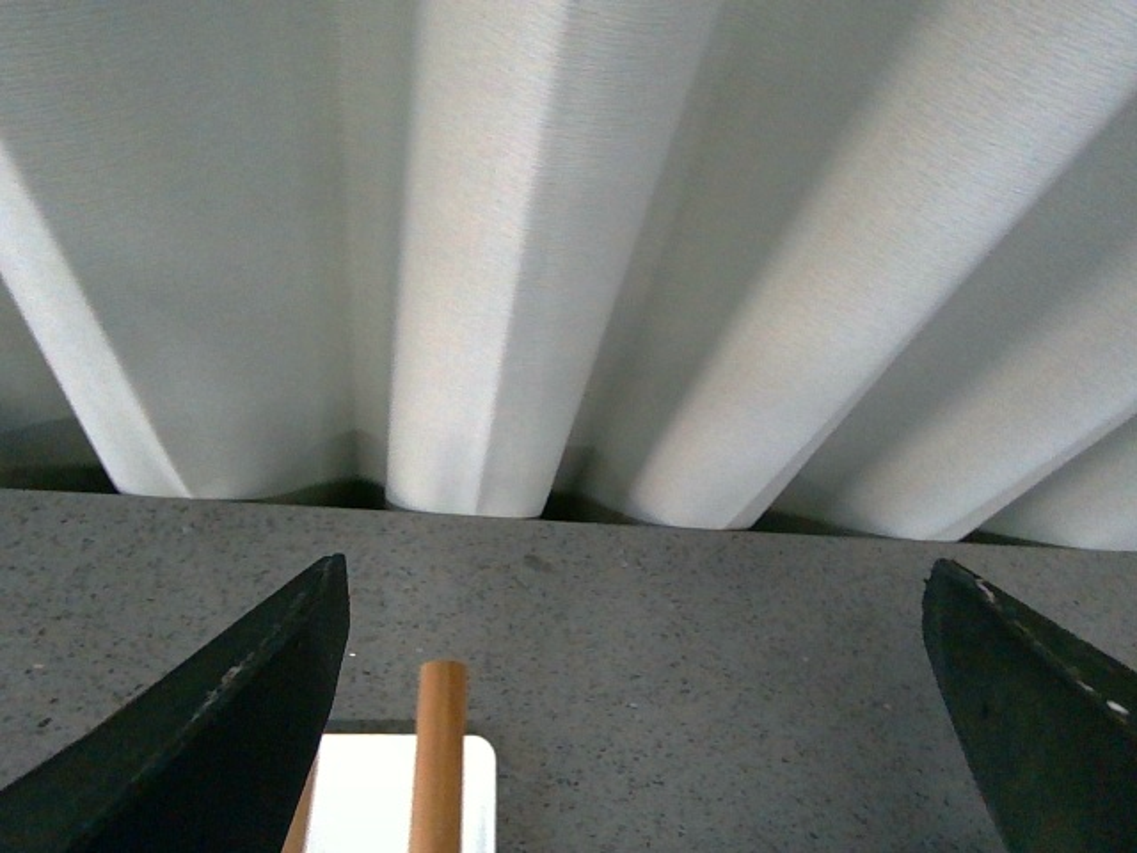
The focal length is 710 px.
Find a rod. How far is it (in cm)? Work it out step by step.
Location: (439, 756)
Edge pixels: (416, 756), (462, 758)
Apparent size = √((462 - 416)² + (758 - 756)²) = 46 px
Actual size ≈ 1.3 cm
Distance from the camera = focal length · actual size / apparent size = 710 · 1.3 / 46 = 20.1 cm
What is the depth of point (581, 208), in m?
0.219
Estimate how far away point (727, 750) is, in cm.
34.2
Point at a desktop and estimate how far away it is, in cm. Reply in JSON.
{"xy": [711, 660], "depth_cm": 37.0}
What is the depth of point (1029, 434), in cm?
36.7
